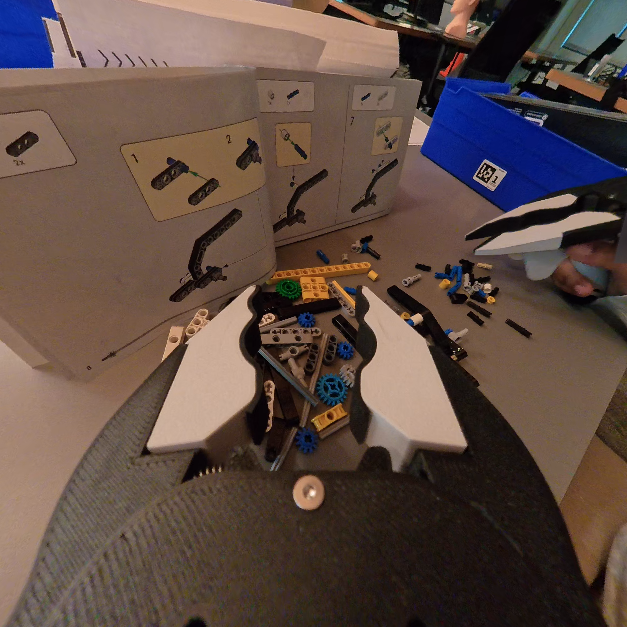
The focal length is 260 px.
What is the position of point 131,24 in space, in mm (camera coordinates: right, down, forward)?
(-91, -144, 131)

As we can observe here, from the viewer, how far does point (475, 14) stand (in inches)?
105.60

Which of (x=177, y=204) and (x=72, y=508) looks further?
(x=177, y=204)

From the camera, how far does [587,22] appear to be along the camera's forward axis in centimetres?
390.9

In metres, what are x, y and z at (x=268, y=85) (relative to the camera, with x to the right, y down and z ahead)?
(-0.030, -0.150, 0.173)

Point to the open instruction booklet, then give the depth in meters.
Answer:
(169, 203), 0.144 meters

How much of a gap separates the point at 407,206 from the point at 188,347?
0.352 m

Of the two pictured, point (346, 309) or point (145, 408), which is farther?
point (346, 309)

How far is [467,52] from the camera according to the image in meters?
2.188

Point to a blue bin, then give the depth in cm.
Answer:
(508, 146), 36.9 cm

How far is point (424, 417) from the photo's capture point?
0.225 feet

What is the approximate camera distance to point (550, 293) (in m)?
0.306

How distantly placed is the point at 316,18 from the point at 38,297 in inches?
9.92

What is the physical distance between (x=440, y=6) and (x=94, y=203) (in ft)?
13.219

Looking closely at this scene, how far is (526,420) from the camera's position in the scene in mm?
202

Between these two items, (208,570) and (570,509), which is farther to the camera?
(570,509)

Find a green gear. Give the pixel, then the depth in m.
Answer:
(288,289), 0.222 m

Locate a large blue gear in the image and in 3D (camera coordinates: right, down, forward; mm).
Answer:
(331, 389), at (13, 52, 182)

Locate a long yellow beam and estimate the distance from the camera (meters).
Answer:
[322,270], 0.242 meters

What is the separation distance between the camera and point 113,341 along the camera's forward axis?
0.523ft

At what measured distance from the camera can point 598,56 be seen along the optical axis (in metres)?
2.809

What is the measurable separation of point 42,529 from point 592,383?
1.293 ft
